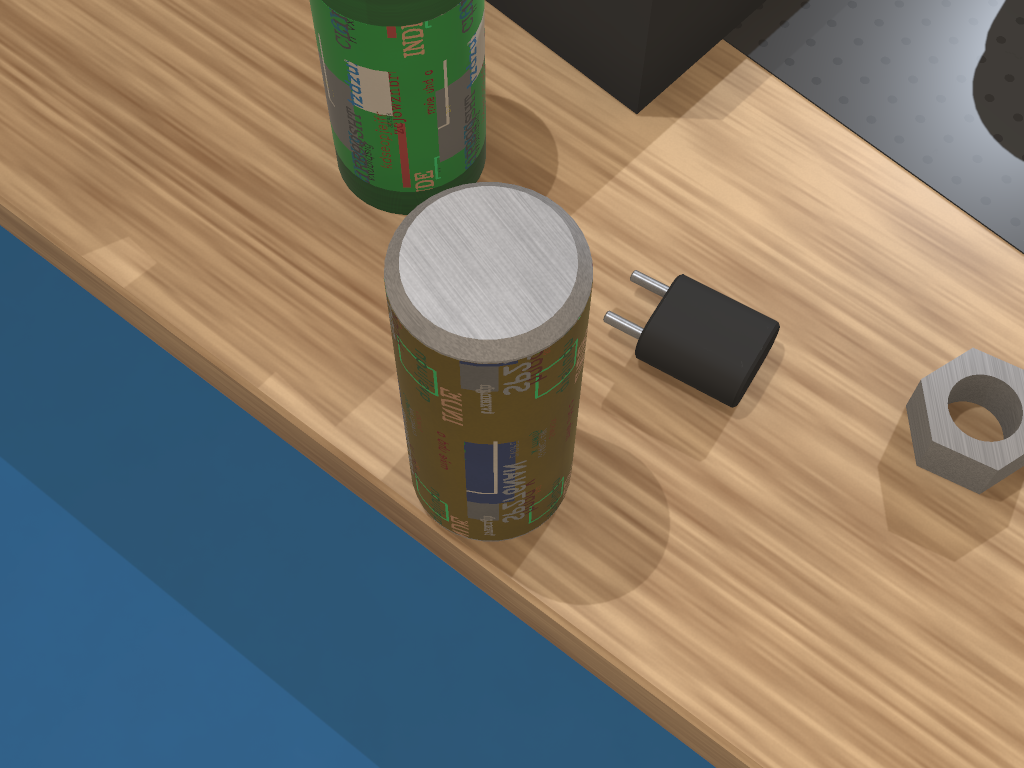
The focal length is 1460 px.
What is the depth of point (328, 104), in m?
0.501
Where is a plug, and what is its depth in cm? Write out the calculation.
Location: (701, 337)
Edge pixels: (666, 373), (710, 288)
Size in pixels = √((710 − 666)² + (373 − 288)²) = 96 px
Actual size ≈ 3.3 cm
Depth = focal length × actual size ÷ size in pixels = 1460 × 3.3 ÷ 96 = 50.2 cm
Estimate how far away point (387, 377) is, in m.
0.501
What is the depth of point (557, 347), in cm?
36.4
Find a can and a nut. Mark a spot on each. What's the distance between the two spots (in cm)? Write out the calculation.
Can: pixel (489, 353), depth ≈ 35.7 cm
Nut: pixel (953, 444), depth ≈ 46.9 cm
Gap across the image ≈ 15.0 cm
Depth gap = 46.9 − 35.7 = 11.2 cm
Straight-line distance = √(gap across the image² + depth gap²) = √(15.0² + 11.2²) = 18.7 cm
